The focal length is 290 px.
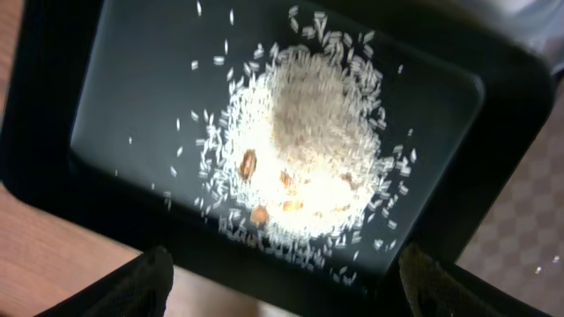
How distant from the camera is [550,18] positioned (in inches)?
6.46

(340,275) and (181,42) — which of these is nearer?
(181,42)

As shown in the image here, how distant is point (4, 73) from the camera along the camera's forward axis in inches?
7.89

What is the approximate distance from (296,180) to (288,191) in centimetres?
1.0

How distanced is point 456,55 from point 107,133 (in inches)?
9.27

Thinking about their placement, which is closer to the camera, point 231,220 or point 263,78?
point 263,78

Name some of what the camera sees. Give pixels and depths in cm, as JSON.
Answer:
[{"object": "black tray", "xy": [115, 105], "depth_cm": 19.7}]

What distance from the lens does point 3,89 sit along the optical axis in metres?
0.202

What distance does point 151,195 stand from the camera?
21.0 cm

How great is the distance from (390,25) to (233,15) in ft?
0.314

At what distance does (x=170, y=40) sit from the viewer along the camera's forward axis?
0.607 feet

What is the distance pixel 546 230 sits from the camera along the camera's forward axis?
0.196 meters

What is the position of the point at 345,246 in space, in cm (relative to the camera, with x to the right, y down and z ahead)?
(4.4, 6.4, 20.8)

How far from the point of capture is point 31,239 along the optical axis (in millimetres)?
228

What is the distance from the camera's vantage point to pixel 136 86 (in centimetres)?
19.3

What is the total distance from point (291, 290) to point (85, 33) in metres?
0.215

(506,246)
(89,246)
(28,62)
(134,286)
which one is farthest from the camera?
(89,246)

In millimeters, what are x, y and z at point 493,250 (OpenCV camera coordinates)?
(150, 65, 202)
